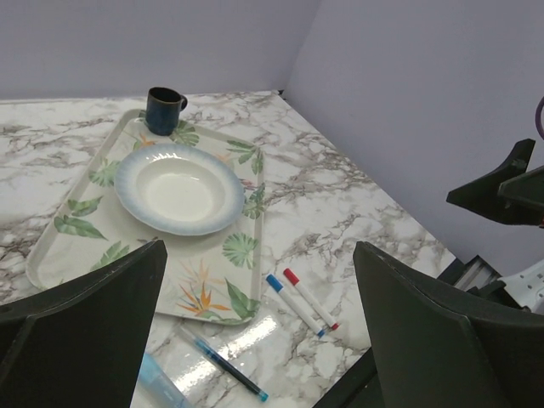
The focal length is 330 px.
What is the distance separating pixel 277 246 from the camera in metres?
0.598

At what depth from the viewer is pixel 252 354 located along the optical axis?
0.447 meters

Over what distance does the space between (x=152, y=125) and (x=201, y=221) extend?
10.63 inches

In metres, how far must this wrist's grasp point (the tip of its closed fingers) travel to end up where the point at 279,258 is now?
0.435

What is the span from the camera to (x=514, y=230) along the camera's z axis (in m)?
0.728

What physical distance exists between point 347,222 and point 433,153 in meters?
0.293

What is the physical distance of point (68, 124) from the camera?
0.620 metres

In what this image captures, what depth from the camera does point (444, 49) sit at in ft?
2.406

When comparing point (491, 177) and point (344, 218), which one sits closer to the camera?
point (491, 177)

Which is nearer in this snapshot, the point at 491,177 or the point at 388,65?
the point at 491,177

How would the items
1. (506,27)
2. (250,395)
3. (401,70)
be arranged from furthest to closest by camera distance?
(401,70)
(506,27)
(250,395)

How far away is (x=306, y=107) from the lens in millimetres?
1044

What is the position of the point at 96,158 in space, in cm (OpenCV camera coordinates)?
(-30.4, -8.5, 56.5)

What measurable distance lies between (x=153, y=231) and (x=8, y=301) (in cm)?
19.3

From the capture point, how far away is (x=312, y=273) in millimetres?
584

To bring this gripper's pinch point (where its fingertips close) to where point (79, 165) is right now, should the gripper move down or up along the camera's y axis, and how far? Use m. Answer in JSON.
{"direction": "up", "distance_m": 0.092}

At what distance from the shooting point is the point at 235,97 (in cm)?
92.9

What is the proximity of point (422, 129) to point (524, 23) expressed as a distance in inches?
10.48

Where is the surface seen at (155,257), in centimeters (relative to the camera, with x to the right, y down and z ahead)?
(-4.9, 2.1, 13.7)

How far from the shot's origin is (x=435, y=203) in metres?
0.828

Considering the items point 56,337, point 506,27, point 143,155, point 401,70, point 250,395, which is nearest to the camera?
point 56,337

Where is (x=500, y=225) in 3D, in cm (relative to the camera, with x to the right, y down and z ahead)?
(51.0, 4.0, 74.4)

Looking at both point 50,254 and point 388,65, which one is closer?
point 50,254

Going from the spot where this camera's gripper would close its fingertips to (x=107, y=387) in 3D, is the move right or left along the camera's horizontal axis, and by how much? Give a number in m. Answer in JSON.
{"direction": "left", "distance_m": 0.043}

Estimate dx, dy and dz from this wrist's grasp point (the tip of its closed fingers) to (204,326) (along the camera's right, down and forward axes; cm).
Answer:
(-8.8, 14.2, 30.0)

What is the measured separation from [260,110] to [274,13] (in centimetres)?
24.5

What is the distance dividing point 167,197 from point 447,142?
63.7 cm
